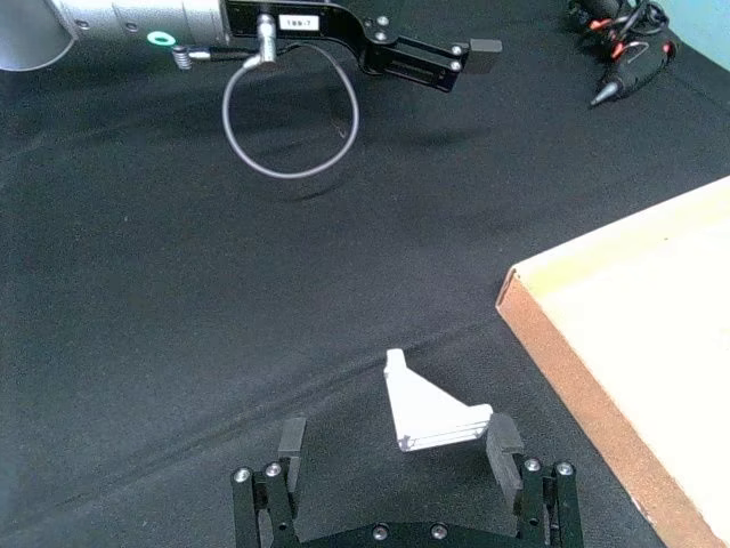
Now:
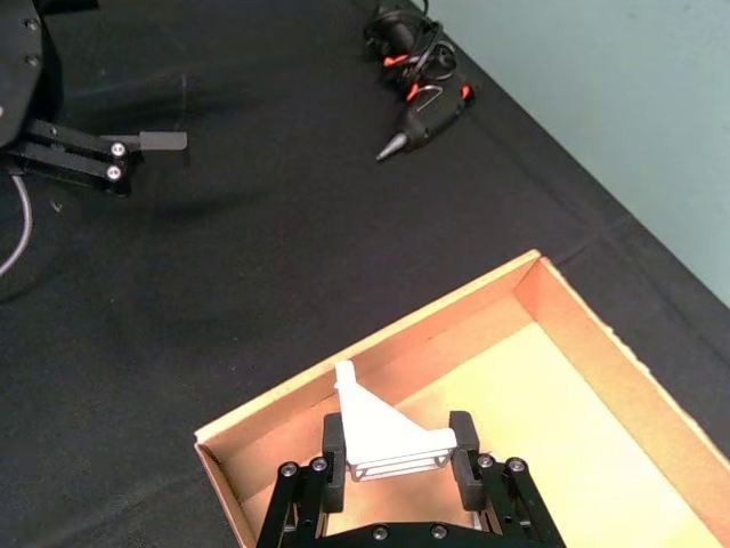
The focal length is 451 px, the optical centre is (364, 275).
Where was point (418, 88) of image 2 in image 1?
[623, 46]
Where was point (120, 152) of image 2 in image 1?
[458, 52]
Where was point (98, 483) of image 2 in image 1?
[412, 318]
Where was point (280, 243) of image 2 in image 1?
[518, 165]
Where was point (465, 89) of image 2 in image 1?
[666, 47]
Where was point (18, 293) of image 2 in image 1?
[326, 190]
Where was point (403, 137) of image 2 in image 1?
[614, 85]
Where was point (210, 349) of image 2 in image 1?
[478, 236]
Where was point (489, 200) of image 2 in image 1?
[700, 139]
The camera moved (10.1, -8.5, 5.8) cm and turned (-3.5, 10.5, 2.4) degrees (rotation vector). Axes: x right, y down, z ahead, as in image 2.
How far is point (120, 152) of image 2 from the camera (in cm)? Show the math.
Match in image 1: (458, 52)
Lens distortion: small
Without the rotation = (458, 52) rotated by (3.5, -10.5, -2.4) degrees = (366, 19)
Disparity in x = 366 - 120 = 246 px
Pixels from centre = 366 - 364 = 2 px
Depth = (focal length · move right - pixels from centre · move ahead) / disparity = (451 · 10.1 - 2 · 5.8) / 246 = (4555.1 - 11.6) / 246 = 4543.5 / 246 = 18.5 cm
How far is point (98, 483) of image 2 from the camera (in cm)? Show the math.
Match in image 1: (412, 318)
Lens distortion: small
Without the rotation = (412, 318) rotated by (3.5, -10.5, -2.4) degrees = (330, 290)
Disparity in x = 330 - 98 = 232 px
Pixels from centre = 330 - 364 = -34 px
Depth = (focal length · move right - pixels from centre · move ahead) / disparity = (451 · 10.1 - (-34) · 5.8) / 232 = (4555.1 - (-197.2)) / 232 = 4752.3 / 232 = 20.5 cm
